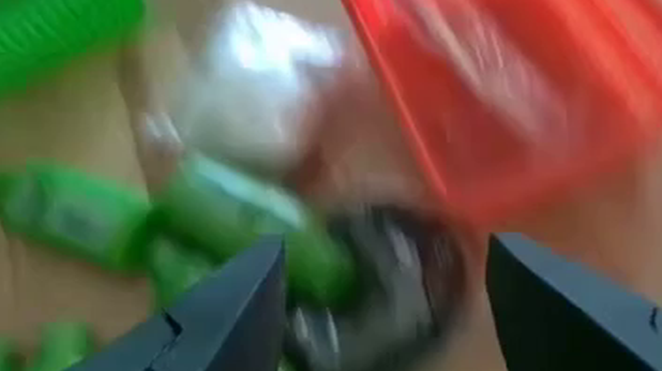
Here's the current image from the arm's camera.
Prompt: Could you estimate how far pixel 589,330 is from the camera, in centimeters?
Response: Looking through the camera, pixel 589,330 is about 7.1 centimeters away.

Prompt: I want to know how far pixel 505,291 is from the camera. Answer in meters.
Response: Measured from the camera, pixel 505,291 is 0.096 meters away.

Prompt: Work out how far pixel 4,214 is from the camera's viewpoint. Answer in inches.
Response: The camera sees pixel 4,214 at a depth of 11.6 inches.

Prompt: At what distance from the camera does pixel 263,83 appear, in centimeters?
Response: In this image, the depth of pixel 263,83 is roughly 29.2 centimeters.

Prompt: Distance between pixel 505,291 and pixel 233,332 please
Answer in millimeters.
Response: The actual distance between pixel 505,291 and pixel 233,332 is close to 47 millimeters.

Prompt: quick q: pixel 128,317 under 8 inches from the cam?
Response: No.

